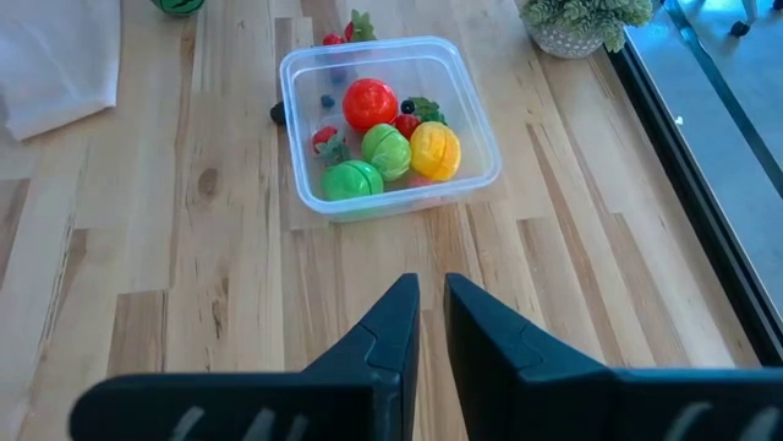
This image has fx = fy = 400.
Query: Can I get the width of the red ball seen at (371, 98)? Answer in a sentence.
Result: To fit around the red ball seen at (371, 98), the fingers should spread 5.2 centimetres.
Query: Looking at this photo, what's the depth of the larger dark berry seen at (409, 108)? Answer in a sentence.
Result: In camera coordinates, the larger dark berry seen at (409, 108) has a depth of 40.0 centimetres.
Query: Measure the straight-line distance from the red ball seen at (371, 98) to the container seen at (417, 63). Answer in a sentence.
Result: The 3D distance between the red ball seen at (371, 98) and the container seen at (417, 63) comes to 7.1 centimetres.
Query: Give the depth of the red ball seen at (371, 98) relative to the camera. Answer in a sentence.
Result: The red ball seen at (371, 98) lies at roughly 38.3 centimetres from the camera.
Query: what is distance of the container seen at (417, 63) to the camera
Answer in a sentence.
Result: The z-distance from the camera to the container seen at (417, 63) is 41.0 centimetres.
